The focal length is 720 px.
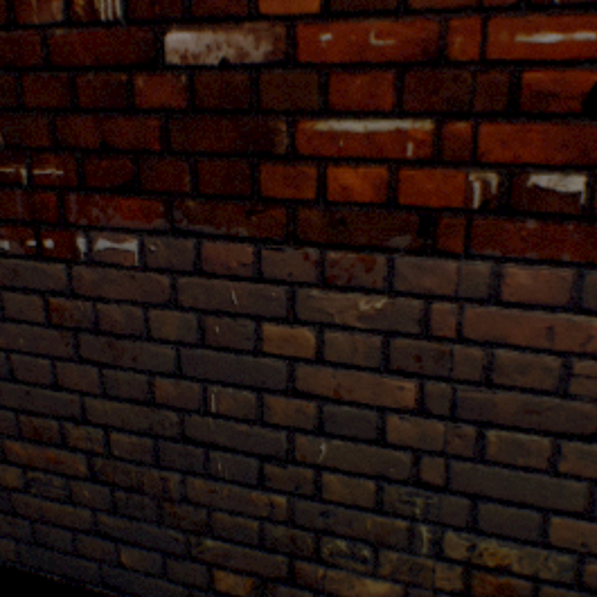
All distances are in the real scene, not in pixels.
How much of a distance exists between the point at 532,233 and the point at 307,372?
0.61 meters

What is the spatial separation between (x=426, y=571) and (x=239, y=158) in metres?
1.14

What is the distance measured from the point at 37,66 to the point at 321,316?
0.93m

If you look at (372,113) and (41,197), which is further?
(41,197)

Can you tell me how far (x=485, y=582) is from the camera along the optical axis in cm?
186

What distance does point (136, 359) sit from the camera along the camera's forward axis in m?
1.93

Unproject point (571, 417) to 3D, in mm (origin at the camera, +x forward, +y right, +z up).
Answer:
(1660, 583, -259)

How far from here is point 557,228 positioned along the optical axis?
153 centimetres

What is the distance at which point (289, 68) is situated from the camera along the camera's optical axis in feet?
5.10

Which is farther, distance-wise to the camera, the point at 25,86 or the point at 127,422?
the point at 127,422

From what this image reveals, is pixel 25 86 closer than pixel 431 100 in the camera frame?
No

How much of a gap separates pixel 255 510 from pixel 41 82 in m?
1.26

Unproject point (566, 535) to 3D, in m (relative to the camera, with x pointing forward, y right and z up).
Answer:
(1.76, 0.61, -0.54)

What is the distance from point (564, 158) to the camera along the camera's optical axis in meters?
1.48

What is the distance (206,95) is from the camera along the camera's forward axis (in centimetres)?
162

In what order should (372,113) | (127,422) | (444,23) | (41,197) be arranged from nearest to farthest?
(444,23) < (372,113) < (41,197) < (127,422)

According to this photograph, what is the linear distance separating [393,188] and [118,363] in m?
0.89

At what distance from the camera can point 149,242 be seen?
1791 millimetres

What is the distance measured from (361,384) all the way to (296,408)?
0.19 m

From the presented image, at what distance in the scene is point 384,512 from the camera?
1876mm

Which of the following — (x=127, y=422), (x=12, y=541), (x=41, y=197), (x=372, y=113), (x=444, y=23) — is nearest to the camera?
(x=444, y=23)

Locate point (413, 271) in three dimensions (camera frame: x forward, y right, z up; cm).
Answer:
(164, 25, 6)

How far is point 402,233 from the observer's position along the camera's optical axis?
161cm
